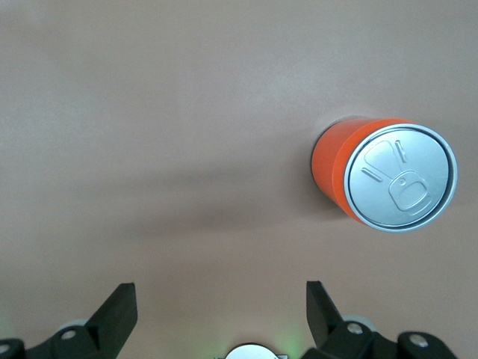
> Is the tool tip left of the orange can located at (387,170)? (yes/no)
Yes
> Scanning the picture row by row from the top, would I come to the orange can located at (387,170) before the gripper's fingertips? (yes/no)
Yes
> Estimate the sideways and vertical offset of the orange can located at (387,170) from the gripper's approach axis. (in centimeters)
22.7 centimeters to the right, then 4.5 centimeters up
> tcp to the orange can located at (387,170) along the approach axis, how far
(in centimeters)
26.1 centimeters
